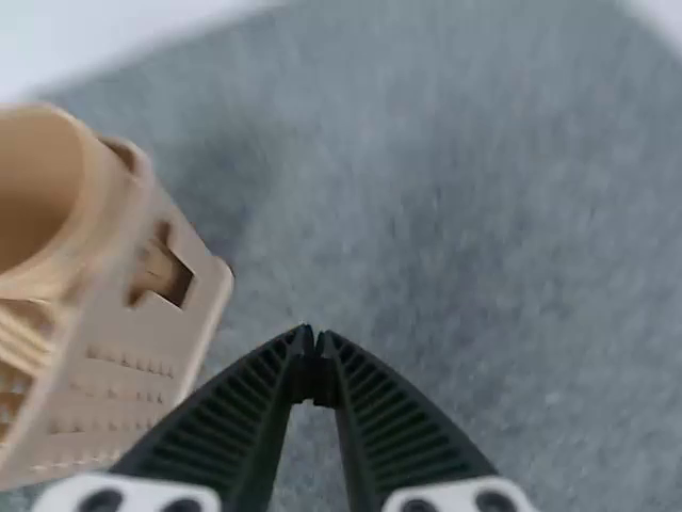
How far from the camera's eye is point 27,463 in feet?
0.57

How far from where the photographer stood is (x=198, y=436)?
8.8 centimetres

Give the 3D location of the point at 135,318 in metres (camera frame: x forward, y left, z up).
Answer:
(0.226, 0.101, -0.029)

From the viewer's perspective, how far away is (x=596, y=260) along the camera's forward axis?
340 millimetres

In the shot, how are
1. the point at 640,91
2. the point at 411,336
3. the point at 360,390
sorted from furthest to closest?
the point at 640,91 > the point at 411,336 > the point at 360,390

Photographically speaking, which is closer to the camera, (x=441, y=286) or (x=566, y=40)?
(x=441, y=286)

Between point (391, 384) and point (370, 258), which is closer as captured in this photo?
point (391, 384)

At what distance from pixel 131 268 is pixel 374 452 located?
0.17 meters

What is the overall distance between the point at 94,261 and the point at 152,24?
322mm

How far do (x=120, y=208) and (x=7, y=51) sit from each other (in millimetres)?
308

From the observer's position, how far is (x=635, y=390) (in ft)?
1.01

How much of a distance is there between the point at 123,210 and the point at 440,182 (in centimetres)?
24.4

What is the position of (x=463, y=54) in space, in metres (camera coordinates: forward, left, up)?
(0.411, -0.095, 0.172)

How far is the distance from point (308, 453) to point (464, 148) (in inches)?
9.82

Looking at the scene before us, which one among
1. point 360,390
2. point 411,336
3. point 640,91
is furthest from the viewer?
point 640,91

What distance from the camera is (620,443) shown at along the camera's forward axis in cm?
29.7

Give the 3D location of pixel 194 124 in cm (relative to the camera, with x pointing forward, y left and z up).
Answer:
(39.7, 13.0, 10.9)

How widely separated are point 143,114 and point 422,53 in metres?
0.24

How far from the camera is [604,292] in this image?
0.33 meters

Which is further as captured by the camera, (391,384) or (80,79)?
(80,79)

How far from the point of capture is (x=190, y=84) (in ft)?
1.36

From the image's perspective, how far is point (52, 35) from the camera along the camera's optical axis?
0.39 meters

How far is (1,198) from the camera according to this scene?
20.8 centimetres
